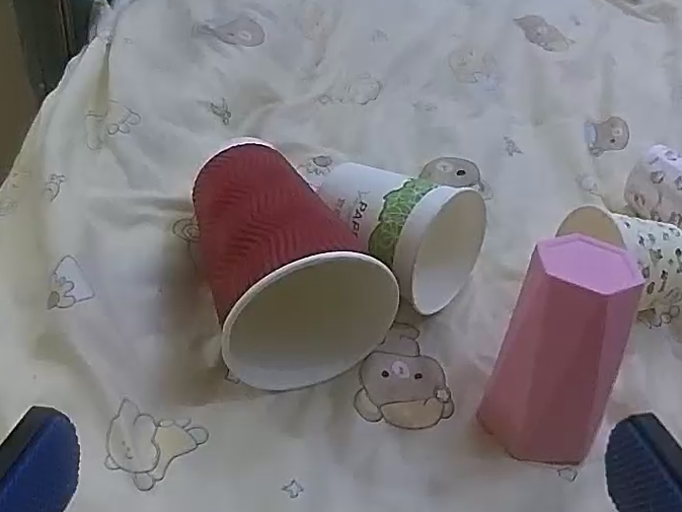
Input: To keep the patterned cup at (424, 229) from colliding with the pink hexagonal cup at (570, 330), which sideways direction in the image should it not be moved, left or right?
Output: Right
Input: Taking the top-left corner as the origin, which would have the maximum y pixel coordinate, the pink hexagonal cup at (570, 330) or the patterned cup at (424, 229)?
Output: The pink hexagonal cup
Input: A sideways reach starts at the red cup at (299, 302) and ends at the pink hexagonal cup at (570, 330). Which image direction is that, left or right?
Output: Right
Input: Rejecting the object shown lower in the frame, which of the pink hexagonal cup at (570, 330) or the patterned cup at (424, 229) would be chosen?
Output: The patterned cup
Input: Scanning the image column by column from left to right, which do you reach first, the patterned cup at (424, 229) or the red cup at (299, 302)?
Output: The red cup
